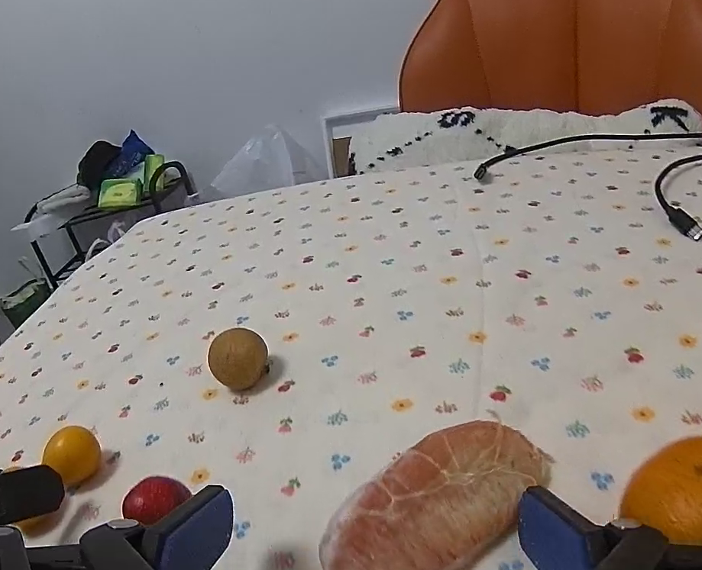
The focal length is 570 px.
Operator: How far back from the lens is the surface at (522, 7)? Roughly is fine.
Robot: ~0.72 meters
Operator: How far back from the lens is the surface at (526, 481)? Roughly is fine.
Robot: ~0.15 meters
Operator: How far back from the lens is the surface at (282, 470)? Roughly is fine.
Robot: ~0.19 meters
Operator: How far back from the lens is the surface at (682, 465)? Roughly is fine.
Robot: ~0.12 meters
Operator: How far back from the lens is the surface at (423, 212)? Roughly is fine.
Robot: ~0.36 meters
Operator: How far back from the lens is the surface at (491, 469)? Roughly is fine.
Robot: ~0.15 meters
